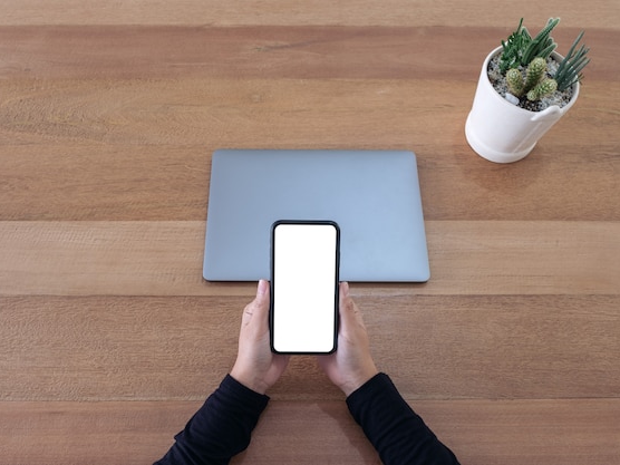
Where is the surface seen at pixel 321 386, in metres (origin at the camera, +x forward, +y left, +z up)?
(0.62, -0.02, -0.20)

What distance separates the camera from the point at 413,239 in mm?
673

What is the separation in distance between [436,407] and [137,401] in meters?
0.38

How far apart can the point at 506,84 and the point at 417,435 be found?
18.5 inches

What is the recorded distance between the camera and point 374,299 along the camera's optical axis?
66cm

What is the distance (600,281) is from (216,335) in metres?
0.54

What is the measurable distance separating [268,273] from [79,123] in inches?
15.6

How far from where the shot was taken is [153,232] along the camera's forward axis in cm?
69

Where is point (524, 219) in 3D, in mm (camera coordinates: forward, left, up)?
(715, -317, 20)

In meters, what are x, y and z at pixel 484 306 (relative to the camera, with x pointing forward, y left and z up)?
(0.66, -0.24, -0.10)

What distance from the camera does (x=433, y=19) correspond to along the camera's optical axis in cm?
86

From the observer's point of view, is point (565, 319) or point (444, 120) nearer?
point (565, 319)

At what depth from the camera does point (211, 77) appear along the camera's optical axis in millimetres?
799

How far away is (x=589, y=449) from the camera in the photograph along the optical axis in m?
0.60

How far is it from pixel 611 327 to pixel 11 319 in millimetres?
805

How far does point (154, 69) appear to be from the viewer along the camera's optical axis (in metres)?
0.80

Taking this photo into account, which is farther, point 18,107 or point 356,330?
point 18,107

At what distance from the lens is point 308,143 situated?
29.5 inches

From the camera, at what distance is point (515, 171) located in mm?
749

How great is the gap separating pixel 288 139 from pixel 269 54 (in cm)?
18

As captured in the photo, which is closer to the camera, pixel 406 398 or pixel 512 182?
pixel 406 398
